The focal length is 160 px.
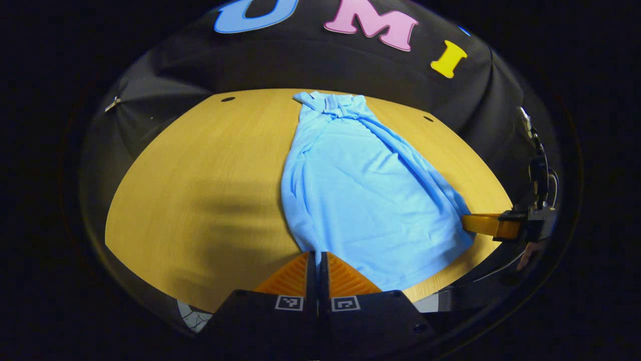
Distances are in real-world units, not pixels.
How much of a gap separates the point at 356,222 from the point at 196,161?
0.266 metres

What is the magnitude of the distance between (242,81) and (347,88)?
44.1cm

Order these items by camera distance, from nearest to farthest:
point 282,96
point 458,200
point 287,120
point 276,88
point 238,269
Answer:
point 238,269 → point 458,200 → point 287,120 → point 282,96 → point 276,88

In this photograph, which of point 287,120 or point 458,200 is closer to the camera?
point 458,200

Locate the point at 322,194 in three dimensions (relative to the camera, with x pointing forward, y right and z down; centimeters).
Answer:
(20.0, -0.2, 1.5)

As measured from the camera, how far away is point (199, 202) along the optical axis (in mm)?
158

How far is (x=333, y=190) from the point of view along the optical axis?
20.7 centimetres

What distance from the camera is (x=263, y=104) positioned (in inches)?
15.36

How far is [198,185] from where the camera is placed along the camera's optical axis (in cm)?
17.5

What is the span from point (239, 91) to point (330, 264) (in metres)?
0.730

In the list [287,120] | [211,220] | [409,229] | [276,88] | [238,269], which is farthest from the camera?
[276,88]

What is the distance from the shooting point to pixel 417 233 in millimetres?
174

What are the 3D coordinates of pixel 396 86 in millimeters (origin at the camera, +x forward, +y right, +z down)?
(527, 315, -479)

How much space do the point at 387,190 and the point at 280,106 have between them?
1.212 feet

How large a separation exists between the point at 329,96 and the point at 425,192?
0.421 m

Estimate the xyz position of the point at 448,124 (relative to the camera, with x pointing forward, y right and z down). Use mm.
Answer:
(686, 742, -402)

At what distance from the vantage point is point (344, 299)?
0.205 ft

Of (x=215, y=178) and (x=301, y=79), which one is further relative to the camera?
(x=301, y=79)

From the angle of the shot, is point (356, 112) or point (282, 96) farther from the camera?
point (282, 96)

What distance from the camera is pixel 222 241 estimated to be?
0.439 feet

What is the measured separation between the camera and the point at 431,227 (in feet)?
0.590

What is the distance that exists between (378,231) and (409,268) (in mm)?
66

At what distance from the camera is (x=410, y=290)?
0.392ft
